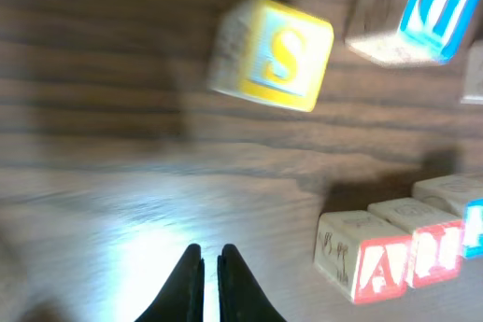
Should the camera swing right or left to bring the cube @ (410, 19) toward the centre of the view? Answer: right
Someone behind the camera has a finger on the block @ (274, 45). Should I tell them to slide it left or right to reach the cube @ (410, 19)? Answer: right
